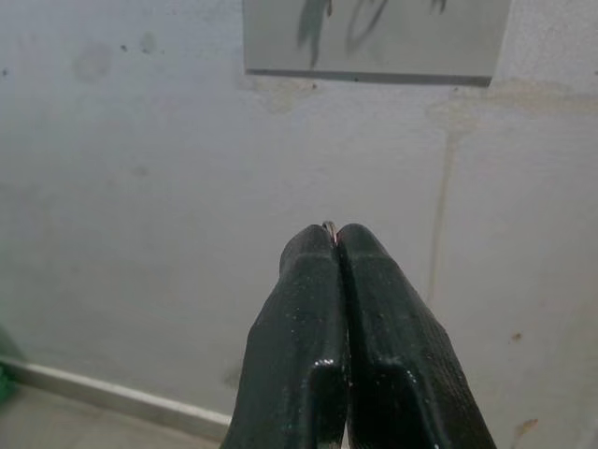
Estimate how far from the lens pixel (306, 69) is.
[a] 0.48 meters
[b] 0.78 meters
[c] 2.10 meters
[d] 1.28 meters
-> a
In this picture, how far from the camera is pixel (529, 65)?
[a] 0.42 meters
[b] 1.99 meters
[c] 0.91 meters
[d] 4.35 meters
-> a
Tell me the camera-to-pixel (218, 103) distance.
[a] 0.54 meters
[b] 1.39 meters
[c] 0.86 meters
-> a
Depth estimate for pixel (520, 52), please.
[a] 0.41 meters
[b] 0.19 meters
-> a
